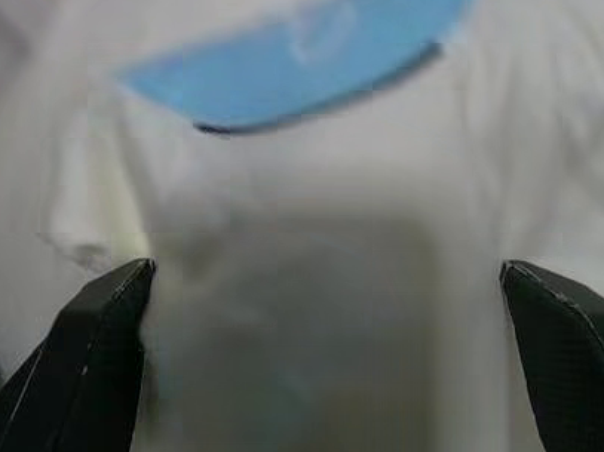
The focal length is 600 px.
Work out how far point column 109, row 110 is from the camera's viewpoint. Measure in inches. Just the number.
4.5

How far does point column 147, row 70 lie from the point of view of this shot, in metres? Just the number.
0.127

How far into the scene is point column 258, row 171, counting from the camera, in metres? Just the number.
0.103

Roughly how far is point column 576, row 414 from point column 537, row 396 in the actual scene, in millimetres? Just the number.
12

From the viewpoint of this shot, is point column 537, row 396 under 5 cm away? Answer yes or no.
No.

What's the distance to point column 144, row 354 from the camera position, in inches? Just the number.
3.6

